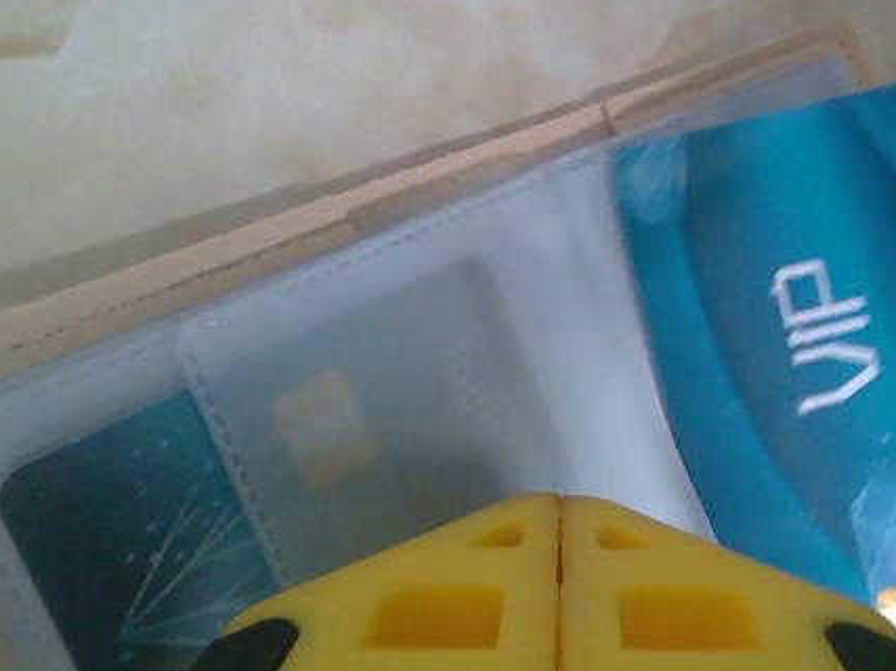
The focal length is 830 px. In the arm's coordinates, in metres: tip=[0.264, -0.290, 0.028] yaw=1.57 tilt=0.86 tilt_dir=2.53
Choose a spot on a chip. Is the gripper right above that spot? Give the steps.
Chip: pixel (347, 399)
Where the gripper would land: (495, 524)
Error right in the image ≈ -0.021 m
Error up in the image ≈ 0.015 m
Image right, in the arm's axes = (cos(yaw), sin(yaw)) = (cos(1.57), sin(1.57)) = (0.001, 1.000)
Image up, in the arm's axes = (-sin(yaw), cos(yaw)) = (-1.000, 0.001)
Move = error right × image right + error up × image up = -0.021 × (0.001, 1.000) + 0.015 × (-1.000, 0.001) = (-0.015, -0.021) m
New position = tip + move = (0.264, -0.290) + (-0.015, -0.021) = (0.249, -0.311) m
Distance to move = √((-0.015)² + (-0.021)²) = 0.026 m
Lined up (within 0.02 m)? 0.026 ≥ 0.02, so no
